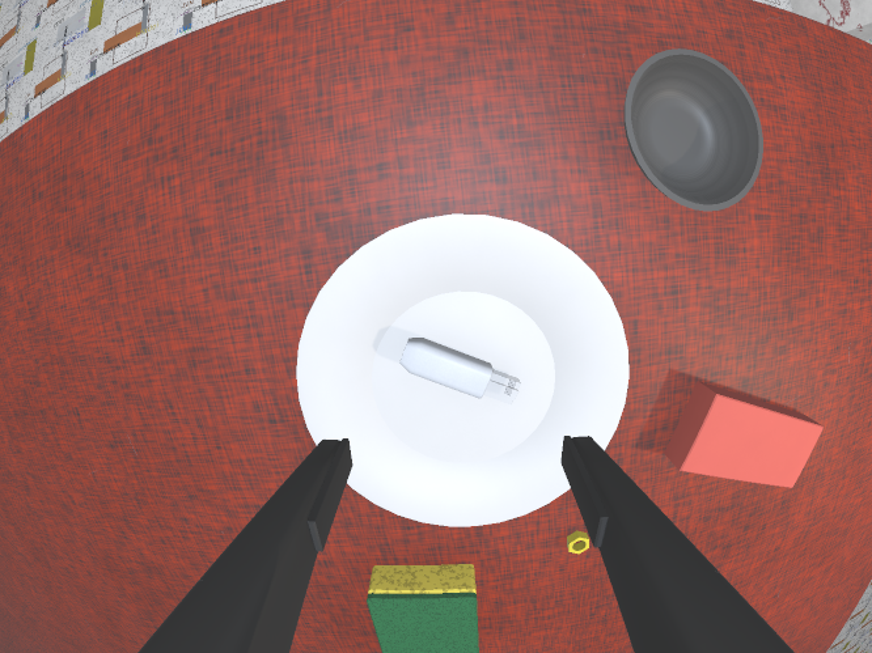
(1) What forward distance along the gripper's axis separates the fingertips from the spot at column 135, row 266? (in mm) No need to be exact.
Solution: 102
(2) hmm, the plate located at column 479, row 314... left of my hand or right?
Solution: right
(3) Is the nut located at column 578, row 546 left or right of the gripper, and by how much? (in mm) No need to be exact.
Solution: right 74
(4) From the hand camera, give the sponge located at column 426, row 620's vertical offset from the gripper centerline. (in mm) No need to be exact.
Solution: down 166
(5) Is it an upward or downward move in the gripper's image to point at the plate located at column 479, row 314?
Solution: up
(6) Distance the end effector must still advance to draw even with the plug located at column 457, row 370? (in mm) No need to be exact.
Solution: 84
